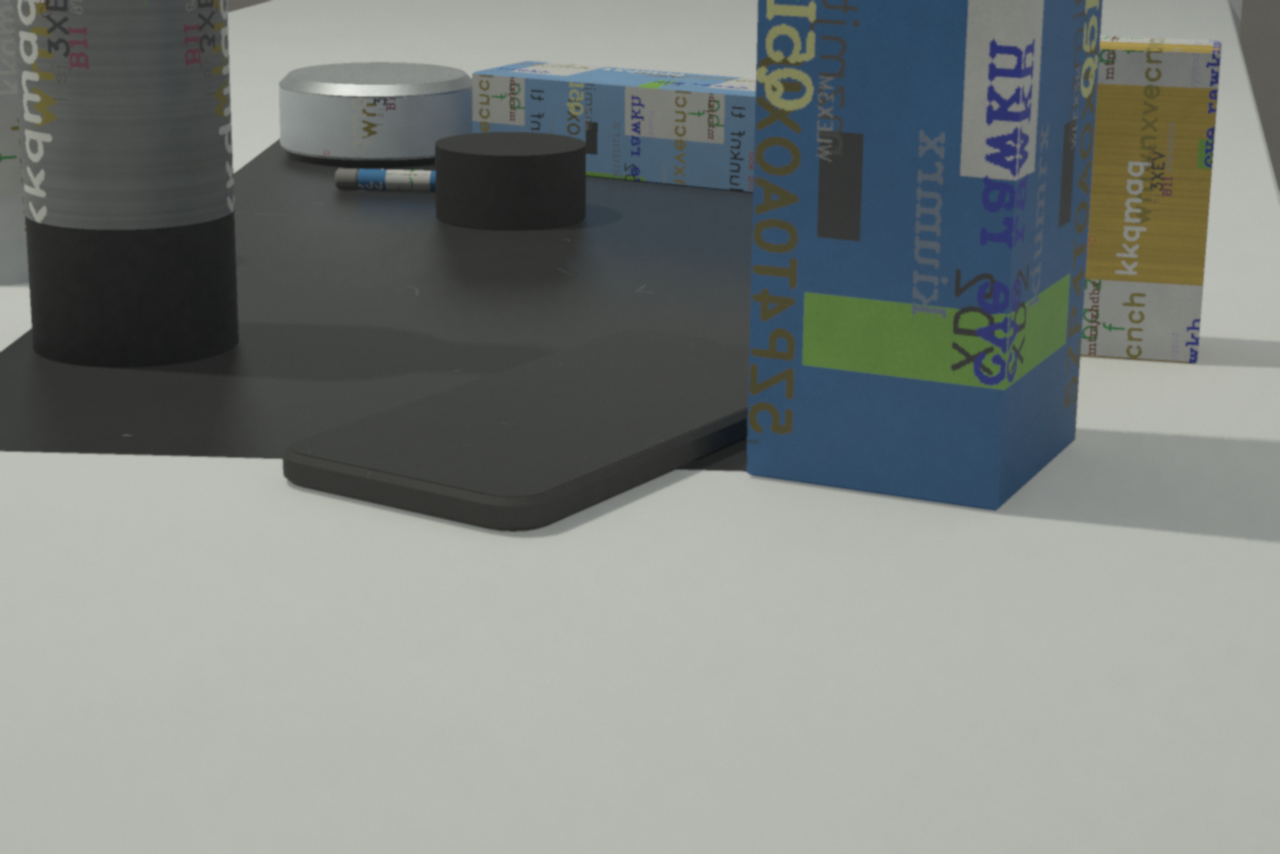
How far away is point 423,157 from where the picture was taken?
101.4 cm

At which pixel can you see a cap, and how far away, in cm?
(510, 180), 87.9 cm

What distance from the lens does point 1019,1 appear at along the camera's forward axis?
0.530m

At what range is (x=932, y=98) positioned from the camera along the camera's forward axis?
1.783 ft

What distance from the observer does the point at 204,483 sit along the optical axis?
22.75 inches

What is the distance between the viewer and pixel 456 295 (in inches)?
30.63

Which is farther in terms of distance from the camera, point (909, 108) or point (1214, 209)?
point (1214, 209)

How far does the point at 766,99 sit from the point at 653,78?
0.442 m

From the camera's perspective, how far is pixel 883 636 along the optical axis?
0.483 m

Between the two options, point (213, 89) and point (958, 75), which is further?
point (213, 89)

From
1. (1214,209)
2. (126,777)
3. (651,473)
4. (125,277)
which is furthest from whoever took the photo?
(1214,209)

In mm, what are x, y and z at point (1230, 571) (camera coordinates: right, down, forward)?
(129, 32, 524)

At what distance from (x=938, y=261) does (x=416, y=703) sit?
0.178m

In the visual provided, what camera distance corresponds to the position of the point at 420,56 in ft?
4.550

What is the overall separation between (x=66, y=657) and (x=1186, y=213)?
36.6 centimetres

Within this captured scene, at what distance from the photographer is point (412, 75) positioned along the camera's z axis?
3.393 feet

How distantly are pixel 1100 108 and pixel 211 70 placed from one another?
0.254 m

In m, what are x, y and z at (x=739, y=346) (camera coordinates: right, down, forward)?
(0.028, -0.023, 0.681)
